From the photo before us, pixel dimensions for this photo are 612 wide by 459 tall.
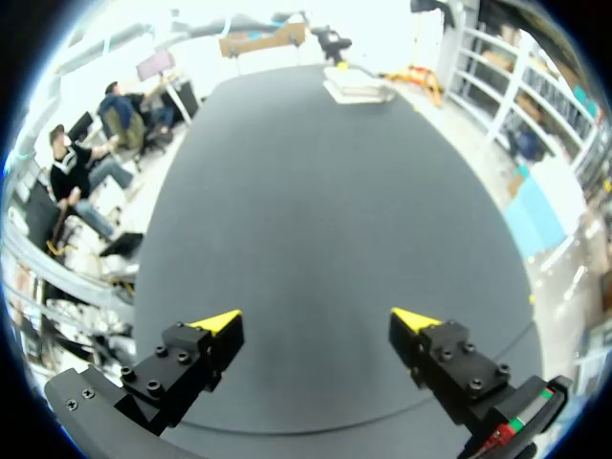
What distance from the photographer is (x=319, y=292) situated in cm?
23.8

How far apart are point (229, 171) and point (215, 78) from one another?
298.7 centimetres

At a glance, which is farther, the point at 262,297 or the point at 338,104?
the point at 338,104

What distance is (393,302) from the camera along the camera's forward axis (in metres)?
0.23

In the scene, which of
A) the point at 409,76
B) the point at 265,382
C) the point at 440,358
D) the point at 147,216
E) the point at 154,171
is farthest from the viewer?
the point at 409,76

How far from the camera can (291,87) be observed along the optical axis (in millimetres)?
543

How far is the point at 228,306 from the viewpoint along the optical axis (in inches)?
9.03

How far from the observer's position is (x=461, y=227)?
0.28 metres

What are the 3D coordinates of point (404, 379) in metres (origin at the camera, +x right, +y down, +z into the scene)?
(0.104, 0.166, 0.181)

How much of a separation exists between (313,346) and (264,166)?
29.8 cm

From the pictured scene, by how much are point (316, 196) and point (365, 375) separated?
0.836ft

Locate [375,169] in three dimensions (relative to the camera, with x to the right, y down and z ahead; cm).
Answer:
(10.5, -12.0, 33.4)

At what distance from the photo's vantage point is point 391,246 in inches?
10.41

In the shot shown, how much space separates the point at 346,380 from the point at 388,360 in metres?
0.05

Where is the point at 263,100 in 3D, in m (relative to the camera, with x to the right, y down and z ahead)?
(-0.156, -0.410, 0.495)

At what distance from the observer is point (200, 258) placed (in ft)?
0.86

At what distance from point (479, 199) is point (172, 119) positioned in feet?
10.44

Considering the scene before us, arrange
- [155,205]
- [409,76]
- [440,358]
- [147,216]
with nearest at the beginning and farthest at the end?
[440,358] → [155,205] → [147,216] → [409,76]

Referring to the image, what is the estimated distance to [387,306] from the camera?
0.23 m

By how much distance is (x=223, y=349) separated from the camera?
83mm

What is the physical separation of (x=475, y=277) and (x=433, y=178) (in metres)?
0.20

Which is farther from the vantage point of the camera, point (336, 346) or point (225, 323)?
point (336, 346)

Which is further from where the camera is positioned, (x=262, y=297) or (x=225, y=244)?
(x=225, y=244)
